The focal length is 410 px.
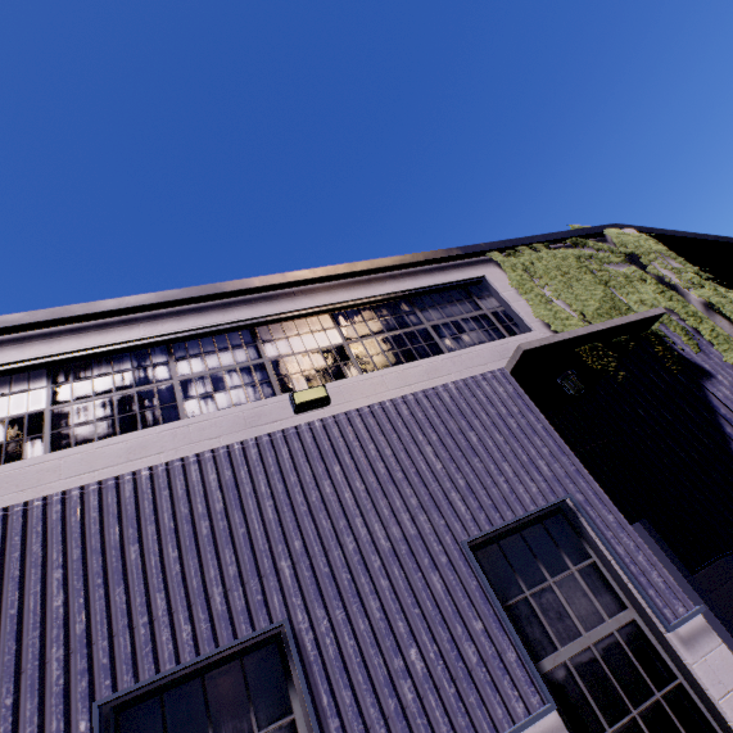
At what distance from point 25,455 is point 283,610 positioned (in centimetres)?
337

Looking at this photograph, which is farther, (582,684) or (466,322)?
(466,322)

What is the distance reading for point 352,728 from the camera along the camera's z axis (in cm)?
326

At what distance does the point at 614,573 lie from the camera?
14.7ft

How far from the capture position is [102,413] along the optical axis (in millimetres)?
4905

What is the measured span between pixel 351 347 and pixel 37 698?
490 centimetres

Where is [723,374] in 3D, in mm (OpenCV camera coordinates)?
(5792, 139, 6844)

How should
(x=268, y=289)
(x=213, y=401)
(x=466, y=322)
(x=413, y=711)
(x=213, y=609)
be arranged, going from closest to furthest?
(x=413, y=711)
(x=213, y=609)
(x=213, y=401)
(x=268, y=289)
(x=466, y=322)

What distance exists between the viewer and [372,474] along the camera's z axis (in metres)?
4.76

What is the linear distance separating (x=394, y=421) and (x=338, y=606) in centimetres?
224

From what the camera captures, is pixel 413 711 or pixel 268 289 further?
pixel 268 289

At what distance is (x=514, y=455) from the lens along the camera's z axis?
17.1 feet

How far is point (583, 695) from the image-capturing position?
3.78 metres

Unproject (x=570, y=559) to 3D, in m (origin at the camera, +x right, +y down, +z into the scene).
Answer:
(2.29, 2.17, 4.61)

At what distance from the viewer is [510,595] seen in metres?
4.26

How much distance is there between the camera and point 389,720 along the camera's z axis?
333 cm

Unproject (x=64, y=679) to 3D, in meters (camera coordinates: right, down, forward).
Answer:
(-2.45, 2.54, 3.17)

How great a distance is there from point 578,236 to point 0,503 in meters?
10.4

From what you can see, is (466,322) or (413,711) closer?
(413,711)

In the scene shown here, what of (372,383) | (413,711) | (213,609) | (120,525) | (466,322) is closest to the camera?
(413,711)

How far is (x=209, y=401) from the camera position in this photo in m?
5.25

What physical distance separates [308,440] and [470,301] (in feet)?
13.4

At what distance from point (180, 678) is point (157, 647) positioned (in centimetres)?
33
